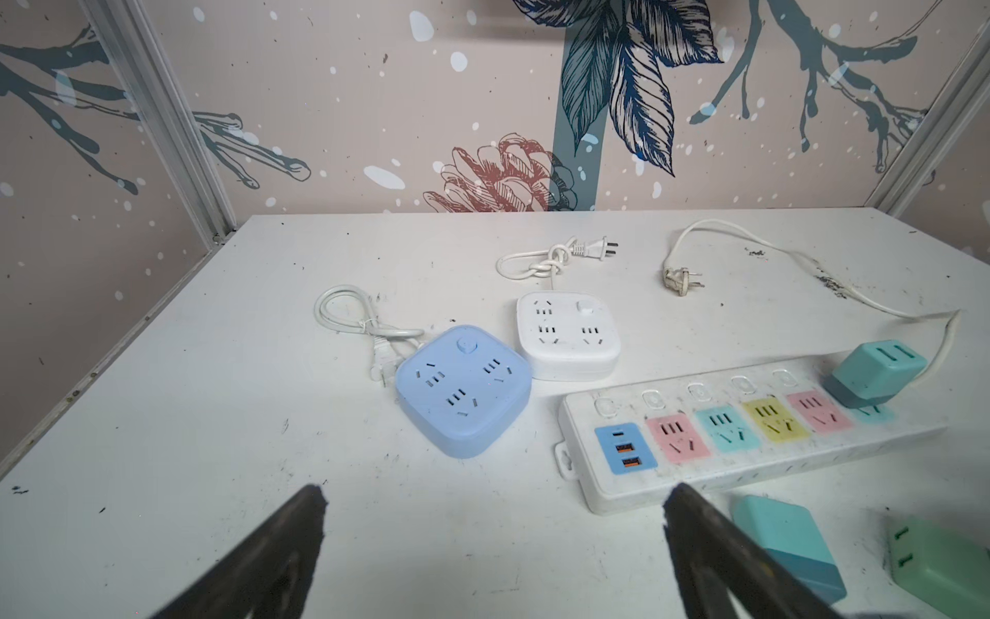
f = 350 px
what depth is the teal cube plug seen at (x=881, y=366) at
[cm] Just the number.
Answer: 25
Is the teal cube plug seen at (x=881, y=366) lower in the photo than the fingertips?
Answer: no
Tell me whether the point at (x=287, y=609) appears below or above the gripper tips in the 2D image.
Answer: below
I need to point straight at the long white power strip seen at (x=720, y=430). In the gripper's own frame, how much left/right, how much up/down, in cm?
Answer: 17 right / 11 down
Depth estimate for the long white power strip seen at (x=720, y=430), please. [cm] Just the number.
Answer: 26
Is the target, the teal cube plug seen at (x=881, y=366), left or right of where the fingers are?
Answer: right
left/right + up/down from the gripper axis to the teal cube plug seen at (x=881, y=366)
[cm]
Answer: 29 right / 7 down
